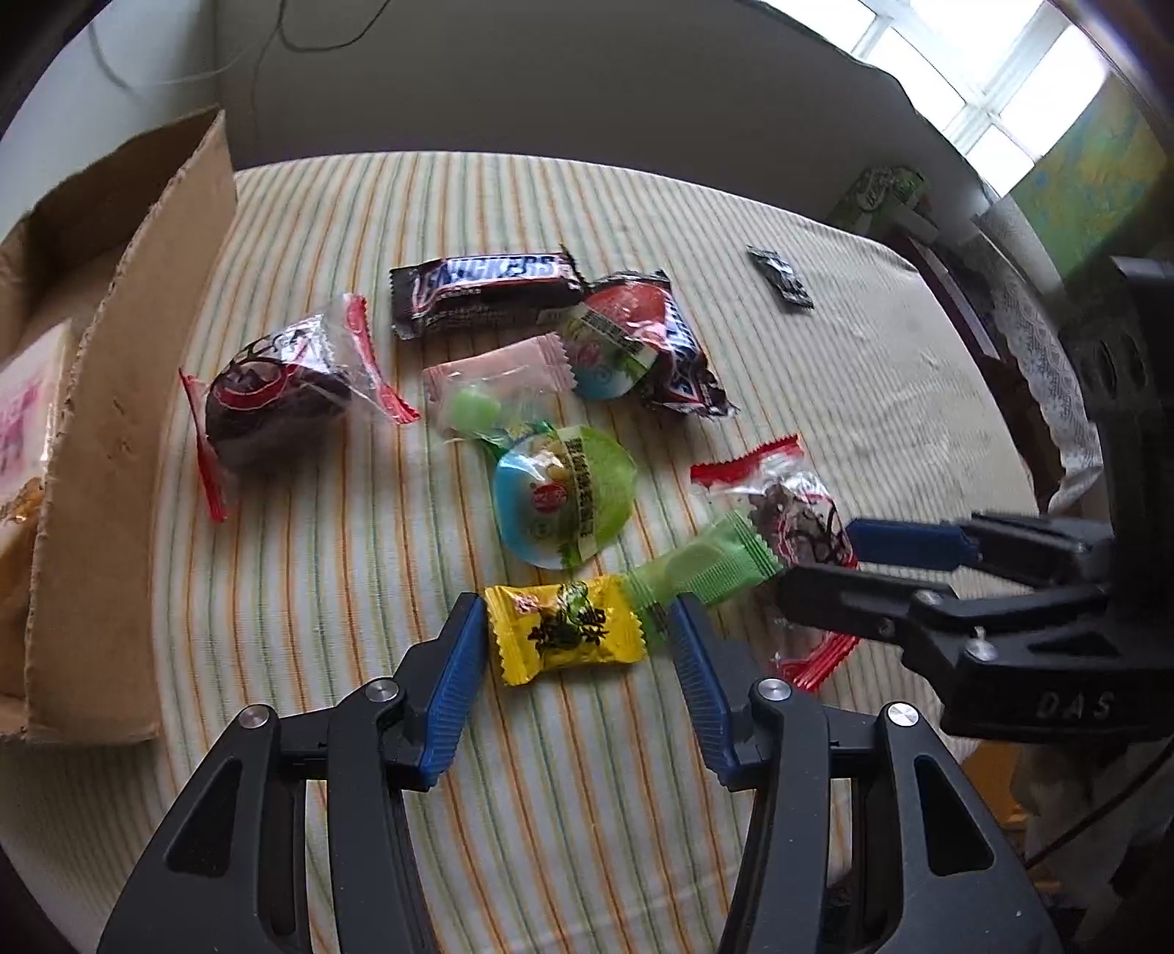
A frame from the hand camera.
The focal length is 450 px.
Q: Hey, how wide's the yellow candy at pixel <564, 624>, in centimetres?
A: Roughly 2.4 centimetres.
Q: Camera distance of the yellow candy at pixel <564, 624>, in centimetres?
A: The yellow candy at pixel <564, 624> sits about 12.0 centimetres away.
